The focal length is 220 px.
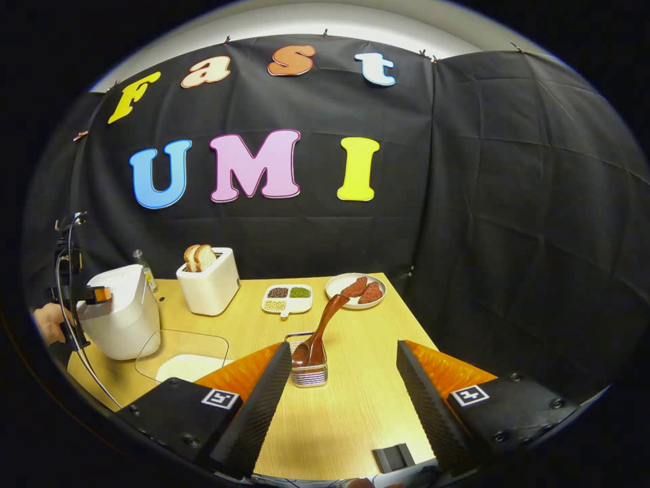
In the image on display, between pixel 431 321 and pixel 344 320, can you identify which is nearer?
pixel 344 320

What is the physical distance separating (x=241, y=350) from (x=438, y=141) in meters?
1.14

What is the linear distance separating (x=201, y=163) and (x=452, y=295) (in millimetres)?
1209

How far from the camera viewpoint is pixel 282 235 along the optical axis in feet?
2.82

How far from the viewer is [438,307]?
86.3 centimetres

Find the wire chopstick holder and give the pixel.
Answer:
(309, 369)

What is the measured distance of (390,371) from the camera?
367 mm

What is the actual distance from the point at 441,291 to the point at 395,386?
65.7 centimetres

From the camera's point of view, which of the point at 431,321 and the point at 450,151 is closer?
the point at 450,151

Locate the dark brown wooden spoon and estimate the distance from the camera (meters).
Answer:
[319,332], 0.373 meters

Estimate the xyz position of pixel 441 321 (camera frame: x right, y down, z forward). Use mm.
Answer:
(535, 407, 839)

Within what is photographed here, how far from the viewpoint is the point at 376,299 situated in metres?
0.62

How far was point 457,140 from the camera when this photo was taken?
0.69 m

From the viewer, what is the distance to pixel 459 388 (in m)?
0.07

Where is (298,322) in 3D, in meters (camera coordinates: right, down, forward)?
(-0.074, 0.240, 0.552)

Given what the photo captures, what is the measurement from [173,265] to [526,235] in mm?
1399

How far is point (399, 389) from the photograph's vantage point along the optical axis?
31.6 centimetres

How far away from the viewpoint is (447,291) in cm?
82.0
